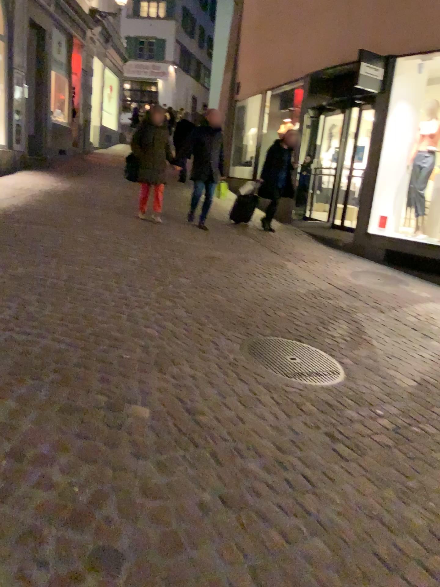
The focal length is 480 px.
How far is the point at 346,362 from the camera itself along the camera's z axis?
11.2ft

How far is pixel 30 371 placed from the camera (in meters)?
2.38

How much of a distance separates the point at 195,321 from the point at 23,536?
7.13 ft

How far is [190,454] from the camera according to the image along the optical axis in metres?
2.01

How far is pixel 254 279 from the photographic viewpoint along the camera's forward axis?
4.96 meters

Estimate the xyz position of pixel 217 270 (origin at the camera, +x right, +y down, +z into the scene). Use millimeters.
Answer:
(-15, -170, 4988)

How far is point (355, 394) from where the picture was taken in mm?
2936

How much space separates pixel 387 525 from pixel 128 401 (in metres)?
1.22

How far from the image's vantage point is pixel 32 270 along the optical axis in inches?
152

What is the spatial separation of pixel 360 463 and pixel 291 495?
50cm

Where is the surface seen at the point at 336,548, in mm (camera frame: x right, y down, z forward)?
(412, 913, 1696)

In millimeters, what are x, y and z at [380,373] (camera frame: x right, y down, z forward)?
(1115, 599, 3348)

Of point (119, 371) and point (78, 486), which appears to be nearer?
point (78, 486)

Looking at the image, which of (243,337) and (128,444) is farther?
(243,337)

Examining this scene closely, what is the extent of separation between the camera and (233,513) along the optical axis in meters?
1.75

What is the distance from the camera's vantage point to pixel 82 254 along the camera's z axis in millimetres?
4574

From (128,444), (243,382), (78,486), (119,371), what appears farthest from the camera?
(243,382)

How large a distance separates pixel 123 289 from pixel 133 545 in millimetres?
2534

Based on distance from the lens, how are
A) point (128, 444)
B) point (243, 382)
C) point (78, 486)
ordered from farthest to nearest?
point (243, 382) > point (128, 444) > point (78, 486)

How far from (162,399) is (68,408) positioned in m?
0.46

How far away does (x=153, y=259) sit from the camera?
16.1ft

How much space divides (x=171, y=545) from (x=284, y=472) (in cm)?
66
